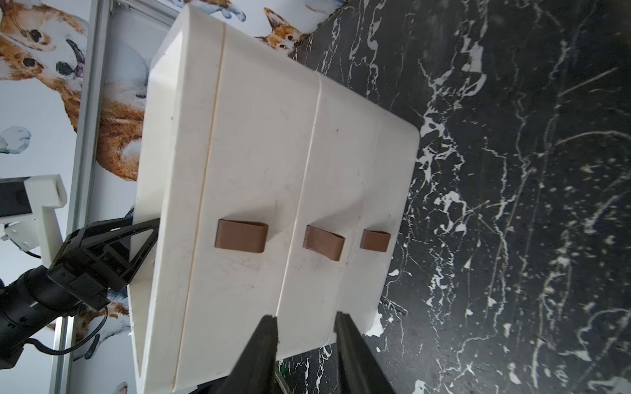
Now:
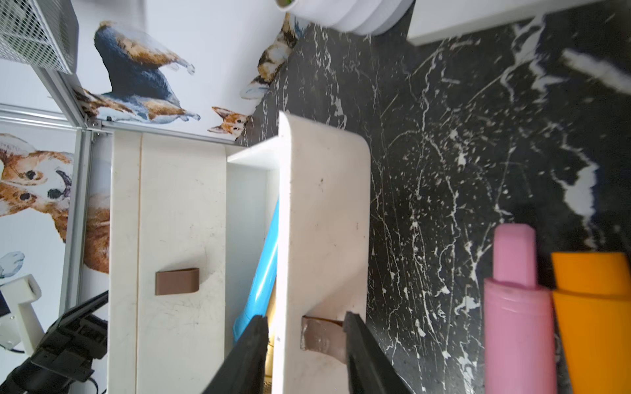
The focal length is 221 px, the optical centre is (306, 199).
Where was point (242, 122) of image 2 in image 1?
[293, 40]
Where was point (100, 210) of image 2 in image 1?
[116, 104]
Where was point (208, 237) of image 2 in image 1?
[282, 190]
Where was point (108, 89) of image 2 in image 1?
out of view
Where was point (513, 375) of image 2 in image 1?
out of view
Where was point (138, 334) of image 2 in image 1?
[191, 288]
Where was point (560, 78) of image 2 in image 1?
out of view
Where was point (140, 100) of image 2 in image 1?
out of view
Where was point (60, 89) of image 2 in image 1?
out of view
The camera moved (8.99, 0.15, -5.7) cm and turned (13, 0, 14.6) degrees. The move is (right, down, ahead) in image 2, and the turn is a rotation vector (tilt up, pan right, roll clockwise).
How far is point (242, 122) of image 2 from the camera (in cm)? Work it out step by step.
Match in image 1: (293, 40)
Lens distortion: small, but non-square pixels can throw off triangulation
Estimated depth ~ 71.7 cm
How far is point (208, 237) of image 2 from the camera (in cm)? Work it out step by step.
Match in image 1: (282, 190)
Lens distortion: small
Corrected for the turn = (282, 190) rotated by (-13, 0, -14.6) degrees = (286, 247)
Parallax in x = 286 - 208 = 78 px
Pixels from centre = 286 - 306 = -20 px
Depth = (focal length * move right - pixels from centre * move ahead) / parallax = (221 * 8.99 - (-20) * (-5.7)) / 78 = (1986.79 - 114) / 78 = 1872.79 / 78 = 24.0 cm
